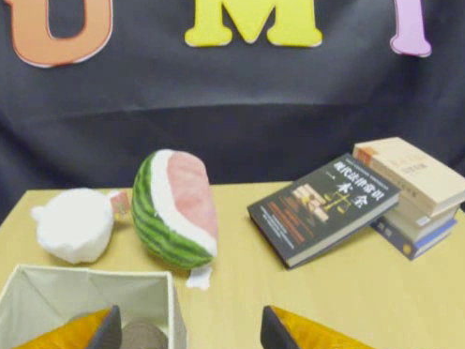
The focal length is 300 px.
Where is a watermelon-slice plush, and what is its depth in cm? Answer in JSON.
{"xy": [174, 213], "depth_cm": 46.2}
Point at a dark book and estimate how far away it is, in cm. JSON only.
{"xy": [320, 208], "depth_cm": 53.5}
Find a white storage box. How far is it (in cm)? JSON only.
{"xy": [49, 293], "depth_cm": 32.6}
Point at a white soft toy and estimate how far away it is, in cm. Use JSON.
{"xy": [74, 220], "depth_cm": 48.0}
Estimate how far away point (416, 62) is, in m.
0.680
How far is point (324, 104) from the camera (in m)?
0.758
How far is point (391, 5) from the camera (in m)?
0.588
